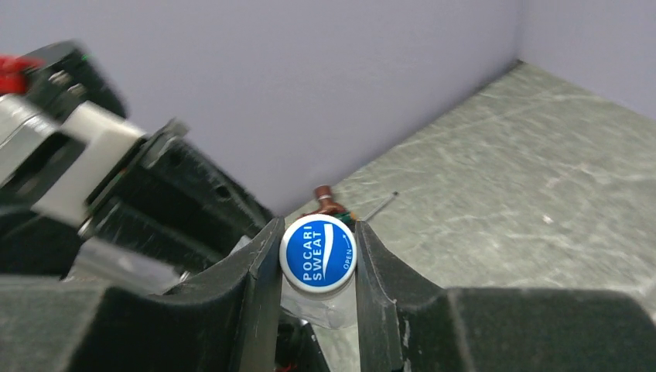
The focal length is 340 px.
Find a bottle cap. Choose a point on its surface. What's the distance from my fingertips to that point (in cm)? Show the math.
Where the fingertips would meet: at (321, 226), depth ≈ 14.9 cm
Bottle cap: at (317, 244), depth ≈ 12.2 cm
Ahead = object depth - fingertip depth = 12.2 - 14.9 = -2.7 cm
Right of the fingertips ≈ 0.0 cm
Down from the fingertips ≈ 0.3 cm
Distance = sqrt(ahead^2 + right^2 + down^2) = sqrt((-2.7)^2 + 0.0^2 + 0.3^2) = 2.7 cm
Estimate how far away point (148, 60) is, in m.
0.491
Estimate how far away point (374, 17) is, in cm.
59.3
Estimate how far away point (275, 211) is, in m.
0.769
